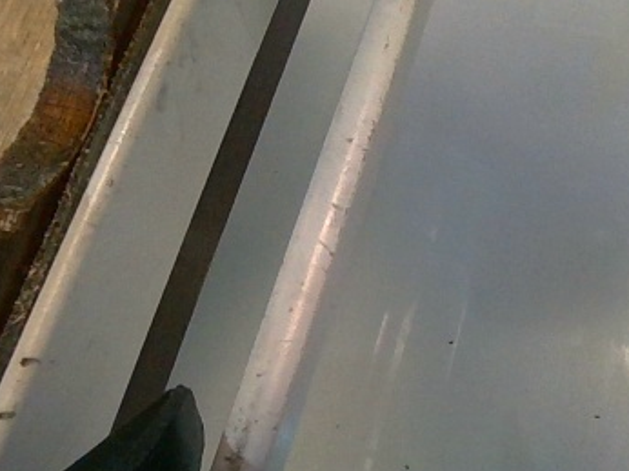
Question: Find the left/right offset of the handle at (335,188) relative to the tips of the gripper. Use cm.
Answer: left: 2.3 cm

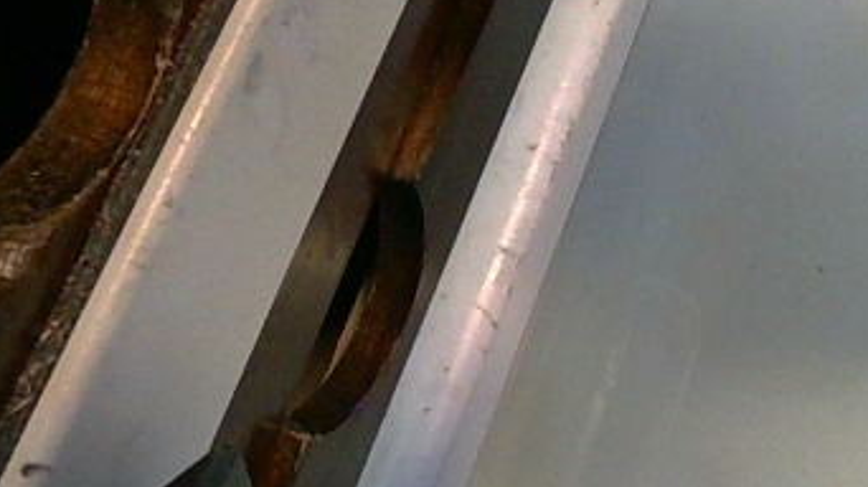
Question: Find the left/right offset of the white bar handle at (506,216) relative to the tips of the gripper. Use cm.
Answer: left: 1.5 cm

